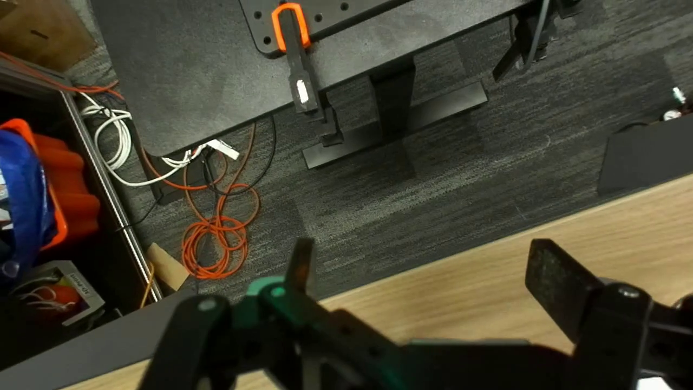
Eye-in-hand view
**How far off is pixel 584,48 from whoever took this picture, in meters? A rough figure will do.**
1.26 meters

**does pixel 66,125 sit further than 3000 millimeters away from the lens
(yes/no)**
No

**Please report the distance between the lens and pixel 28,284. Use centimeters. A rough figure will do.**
118 centimeters

